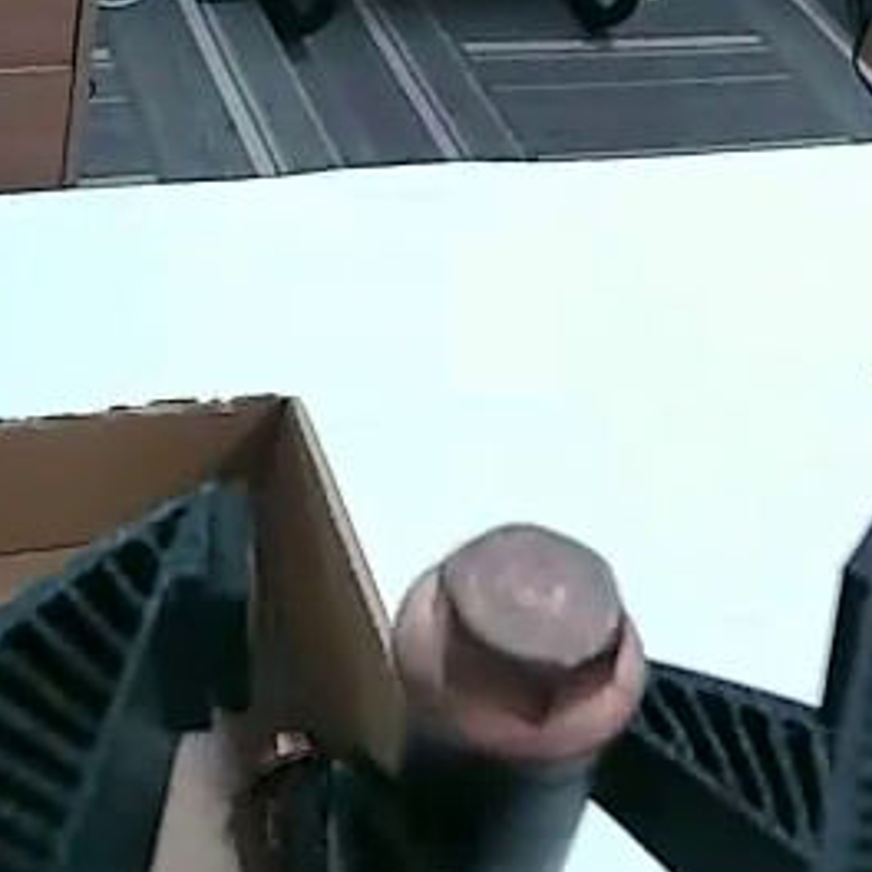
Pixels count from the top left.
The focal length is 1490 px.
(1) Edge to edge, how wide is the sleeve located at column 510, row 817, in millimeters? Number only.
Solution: 18
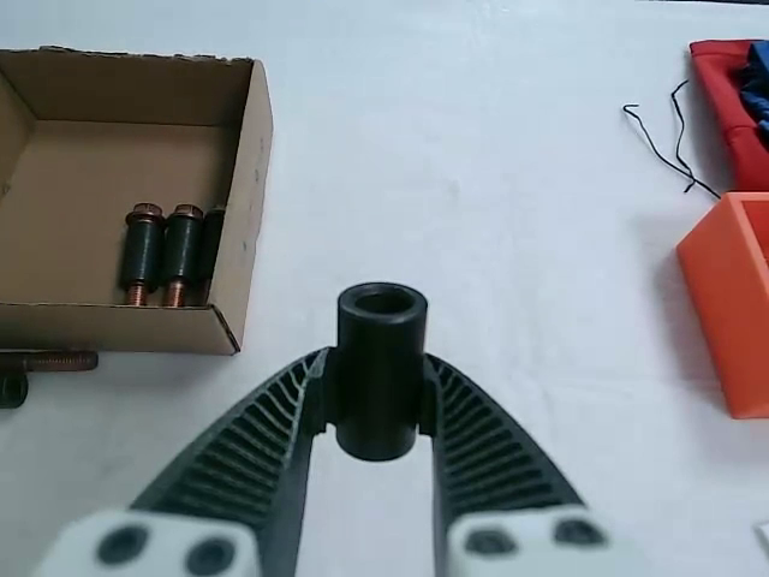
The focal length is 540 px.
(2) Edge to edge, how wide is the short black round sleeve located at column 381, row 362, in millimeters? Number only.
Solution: 21
